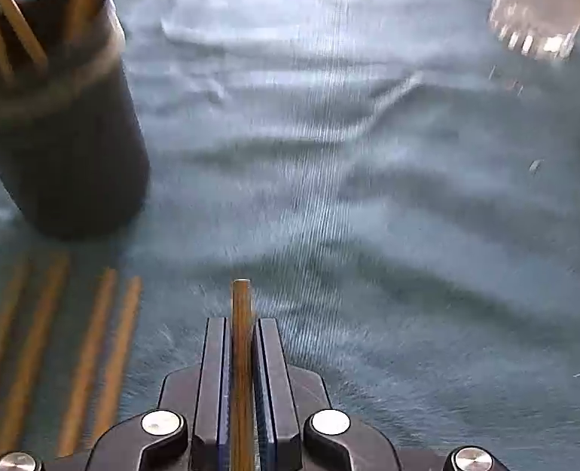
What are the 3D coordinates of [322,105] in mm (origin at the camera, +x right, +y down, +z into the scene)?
(20, -78, 270)

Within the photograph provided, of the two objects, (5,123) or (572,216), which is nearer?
(5,123)

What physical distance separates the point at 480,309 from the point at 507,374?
0.033 meters

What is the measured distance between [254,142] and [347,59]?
10.3 cm

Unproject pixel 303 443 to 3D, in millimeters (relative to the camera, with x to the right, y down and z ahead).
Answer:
(3, 39, 81)

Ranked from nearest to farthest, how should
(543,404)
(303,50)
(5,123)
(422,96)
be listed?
(5,123), (543,404), (422,96), (303,50)

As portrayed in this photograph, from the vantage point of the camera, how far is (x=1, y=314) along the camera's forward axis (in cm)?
18.6

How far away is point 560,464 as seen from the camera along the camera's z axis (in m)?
0.151

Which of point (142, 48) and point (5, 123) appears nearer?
point (5, 123)

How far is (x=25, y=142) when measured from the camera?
0.157 metres

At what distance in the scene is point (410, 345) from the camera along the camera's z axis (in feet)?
0.608

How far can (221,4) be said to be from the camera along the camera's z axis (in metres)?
0.352

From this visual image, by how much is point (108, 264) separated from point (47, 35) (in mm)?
114

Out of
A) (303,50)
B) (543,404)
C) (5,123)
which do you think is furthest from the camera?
(303,50)

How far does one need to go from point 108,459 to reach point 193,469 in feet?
0.049

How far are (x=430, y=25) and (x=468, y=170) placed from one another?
15.9 cm

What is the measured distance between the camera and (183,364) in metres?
0.180

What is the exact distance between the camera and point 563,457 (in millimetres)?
152

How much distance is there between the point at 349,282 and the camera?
203 millimetres

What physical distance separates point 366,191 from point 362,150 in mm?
30

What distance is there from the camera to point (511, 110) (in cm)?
27.3

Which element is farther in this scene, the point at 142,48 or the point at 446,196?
the point at 142,48

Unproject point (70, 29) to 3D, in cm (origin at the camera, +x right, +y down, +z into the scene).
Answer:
(-9.4, -9.0, 17.1)
